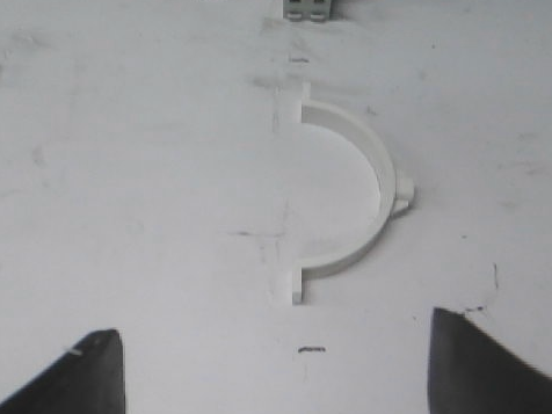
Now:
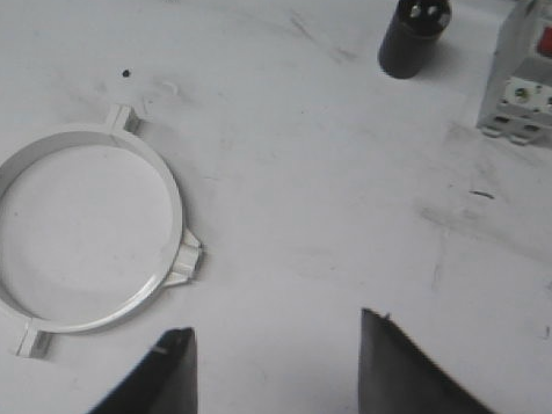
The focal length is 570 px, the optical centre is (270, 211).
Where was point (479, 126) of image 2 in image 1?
[285, 16]
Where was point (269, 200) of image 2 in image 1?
[123, 99]
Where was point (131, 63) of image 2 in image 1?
out of view
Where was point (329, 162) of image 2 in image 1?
[170, 64]
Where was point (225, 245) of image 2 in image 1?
[90, 138]
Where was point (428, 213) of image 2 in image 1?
[258, 82]
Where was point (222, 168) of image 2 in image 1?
[79, 85]
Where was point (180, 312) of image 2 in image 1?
[57, 194]
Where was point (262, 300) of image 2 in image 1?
[129, 171]
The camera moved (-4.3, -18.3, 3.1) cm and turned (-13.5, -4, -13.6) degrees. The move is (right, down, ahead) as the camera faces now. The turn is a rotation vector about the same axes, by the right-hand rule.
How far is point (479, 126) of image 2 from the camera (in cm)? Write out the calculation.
Match in image 1: (285, 16)
Lens distortion: small
Corrected for the turn = (285, 16) rotated by (13.5, 4, 13.6) degrees = (398, -136)
Disparity in y = -136 - 126 = -262 px
Pixels from centre = -136 - 211 = -347 px
Depth = (focal length * move down - pixels from centre * move ahead) / disparity = (570 * (-18.3) - (-347) * 3.1) / (-262) = (-10431 - (-1075.7)) / (-262) = -9355.3 / (-262) = 35.7 cm
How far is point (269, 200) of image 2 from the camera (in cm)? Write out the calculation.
Match in image 1: (123, 99)
Lens distortion: small
Corrected for the turn = (123, 99) rotated by (13.5, 4, 13.6) degrees = (203, -76)
Disparity in y = -76 - 200 = -276 px
Pixels from centre = -76 - 211 = -287 px
Depth = (focal length * move down - pixels from centre * move ahead) / disparity = (570 * (-18.3) - (-287) * 3.1) / (-276) = (-10431 - (-889.7)) / (-276) = -9541.3 / (-276) = 34.6 cm
